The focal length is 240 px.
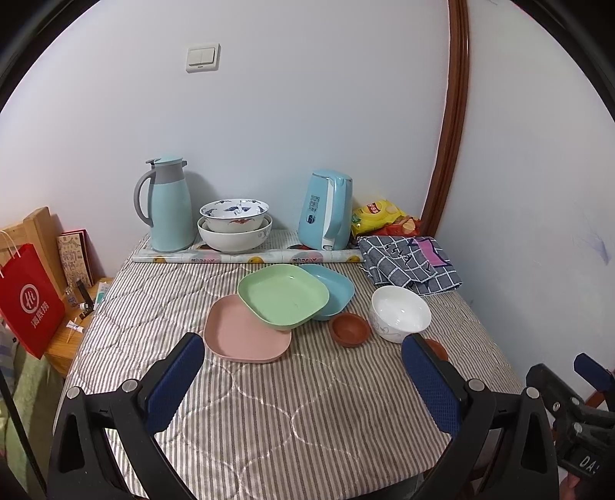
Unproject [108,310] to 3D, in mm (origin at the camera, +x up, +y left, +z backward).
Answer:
(-91, 406, -359)

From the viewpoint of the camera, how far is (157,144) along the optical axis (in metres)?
0.51

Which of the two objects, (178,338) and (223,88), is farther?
(223,88)

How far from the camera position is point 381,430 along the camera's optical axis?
0.26 m

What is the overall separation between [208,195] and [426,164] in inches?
28.93

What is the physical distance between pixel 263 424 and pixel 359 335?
0.22 metres

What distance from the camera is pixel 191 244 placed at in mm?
594

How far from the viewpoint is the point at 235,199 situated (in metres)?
0.65

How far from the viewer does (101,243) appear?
0.61m

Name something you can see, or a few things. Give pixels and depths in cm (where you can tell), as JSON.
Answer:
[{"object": "brown wooden trim strip", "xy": [454, 114], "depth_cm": 55.8}, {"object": "white double light switch", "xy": [203, 57]}, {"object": "grey striped quilted cover", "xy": [269, 404], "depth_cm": 28.8}]

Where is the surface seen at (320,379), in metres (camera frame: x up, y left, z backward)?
(-0.170, -0.026, -0.331)

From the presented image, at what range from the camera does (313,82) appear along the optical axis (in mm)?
508

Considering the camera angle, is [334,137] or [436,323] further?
[334,137]

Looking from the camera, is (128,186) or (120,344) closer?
(120,344)

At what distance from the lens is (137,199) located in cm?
43.8

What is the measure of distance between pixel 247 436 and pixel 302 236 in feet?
1.66

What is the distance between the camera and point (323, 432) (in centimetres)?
26.0

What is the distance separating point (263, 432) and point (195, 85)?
2.541ft
